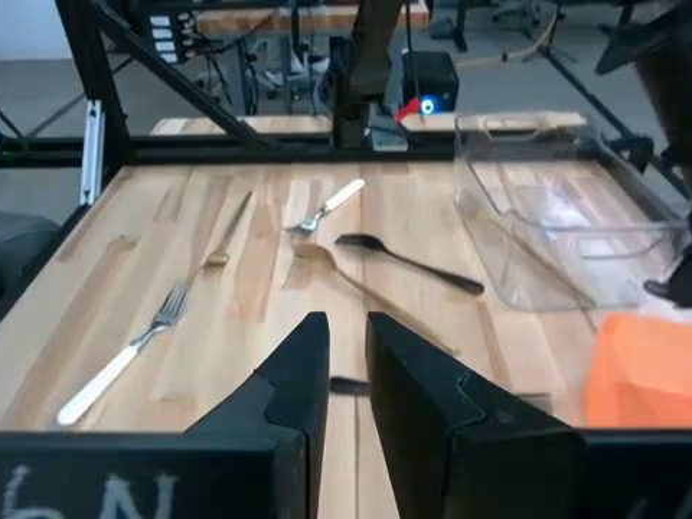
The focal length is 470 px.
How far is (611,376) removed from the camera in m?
0.405

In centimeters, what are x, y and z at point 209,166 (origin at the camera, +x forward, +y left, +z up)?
(73.7, 22.1, 15.0)

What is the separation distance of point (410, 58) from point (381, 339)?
235.5 cm

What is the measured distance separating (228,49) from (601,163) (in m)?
1.616

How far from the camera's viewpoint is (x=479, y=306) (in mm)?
477

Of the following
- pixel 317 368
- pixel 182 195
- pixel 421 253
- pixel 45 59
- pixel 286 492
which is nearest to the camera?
pixel 286 492

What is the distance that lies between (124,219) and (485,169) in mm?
522

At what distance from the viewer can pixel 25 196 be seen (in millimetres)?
765

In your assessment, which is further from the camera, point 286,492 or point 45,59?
point 45,59

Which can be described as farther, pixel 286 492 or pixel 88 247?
pixel 88 247

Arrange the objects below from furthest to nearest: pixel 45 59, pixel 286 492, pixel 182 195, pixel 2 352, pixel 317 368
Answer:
pixel 45 59
pixel 182 195
pixel 2 352
pixel 317 368
pixel 286 492

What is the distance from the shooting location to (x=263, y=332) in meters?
0.452

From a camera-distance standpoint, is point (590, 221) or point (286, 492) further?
point (590, 221)

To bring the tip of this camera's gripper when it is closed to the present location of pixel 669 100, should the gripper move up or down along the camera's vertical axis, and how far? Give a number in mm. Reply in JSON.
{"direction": "up", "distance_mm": 106}

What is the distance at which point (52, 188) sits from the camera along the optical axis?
76.0cm

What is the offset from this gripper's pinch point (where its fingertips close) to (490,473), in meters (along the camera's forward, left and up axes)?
(-0.056, -0.013, -0.007)

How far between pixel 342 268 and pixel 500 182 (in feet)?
0.955

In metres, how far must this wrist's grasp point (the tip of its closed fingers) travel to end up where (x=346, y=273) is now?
0.410

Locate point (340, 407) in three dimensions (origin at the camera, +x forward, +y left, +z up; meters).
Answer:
(0.385, 0.005, -0.121)

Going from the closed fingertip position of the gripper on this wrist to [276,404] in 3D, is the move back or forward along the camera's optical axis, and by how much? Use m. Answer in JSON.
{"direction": "back", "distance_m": 0.046}

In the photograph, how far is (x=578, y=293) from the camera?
1.610 feet

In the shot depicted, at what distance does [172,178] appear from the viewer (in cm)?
70.9

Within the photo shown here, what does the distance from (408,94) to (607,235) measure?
1.827 meters

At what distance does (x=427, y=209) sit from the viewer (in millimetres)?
622

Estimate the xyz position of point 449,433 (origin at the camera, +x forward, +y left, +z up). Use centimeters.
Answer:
(6.4, -1.4, -2.3)

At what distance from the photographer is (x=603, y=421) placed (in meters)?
0.376

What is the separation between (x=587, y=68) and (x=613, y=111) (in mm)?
827
